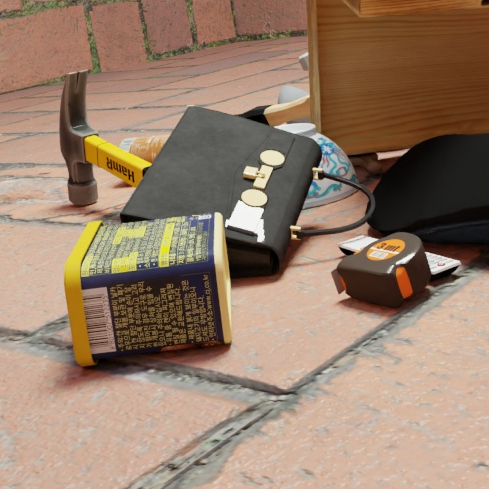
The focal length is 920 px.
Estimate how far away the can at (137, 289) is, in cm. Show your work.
Edge pixels: (64, 289), (230, 289)
Actual size ≈ 12.1 cm
Size in pixels = 230 − 64 = 166 px
Depth = focal length × actual size / size in pixels = 920 × 12.1 / 166 = 67.1 cm
